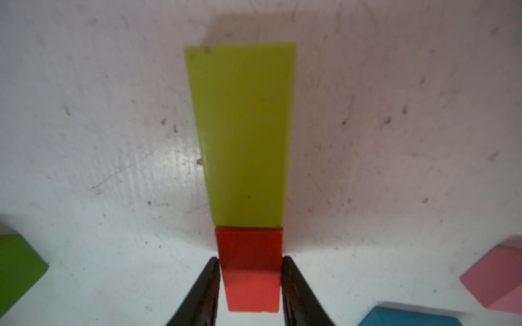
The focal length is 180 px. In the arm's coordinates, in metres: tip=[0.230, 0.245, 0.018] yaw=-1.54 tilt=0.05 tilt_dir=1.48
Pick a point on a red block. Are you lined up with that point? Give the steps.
Red block: pixel (251, 291)
Going straight down, the gripper lands at: (254, 266)
Gap right in the picture ≈ -0.001 m
Gap up in the picture ≈ -0.012 m
Picture right, in the arm's axes = (cos(yaw), sin(yaw)) = (cos(-1.54), sin(-1.54)) = (0.031, -1.000)
Picture up, in the arm's axes = (-sin(yaw), cos(yaw)) = (1.000, 0.031)
Move = gap right · picture right + gap up · picture up = -0.001 · (0.031, -1.000) + (-0.012) · (1.000, 0.031) = (-0.012, 0.001) m
Goal = tip + move = (0.230, 0.245) + (-0.012, 0.001) = (0.218, 0.246) m
Distance to move = √((-0.012)² + 0.001²) = 0.012 m
Lined up (within 0.02 m)? 0.012 < 0.02, so yes
